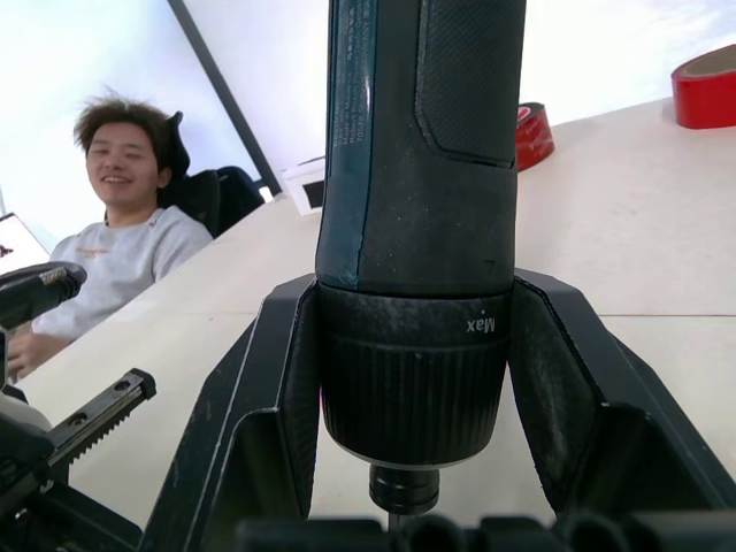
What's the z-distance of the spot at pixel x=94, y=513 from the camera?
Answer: Around 14.6cm.
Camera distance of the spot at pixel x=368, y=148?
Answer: Around 7.8cm.
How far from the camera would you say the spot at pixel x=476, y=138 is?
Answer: Around 7.8cm.
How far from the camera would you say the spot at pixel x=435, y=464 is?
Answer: Around 8.4cm.
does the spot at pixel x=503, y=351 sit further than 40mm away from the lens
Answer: Yes.
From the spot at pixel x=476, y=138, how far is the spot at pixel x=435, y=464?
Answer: Around 6.0cm.
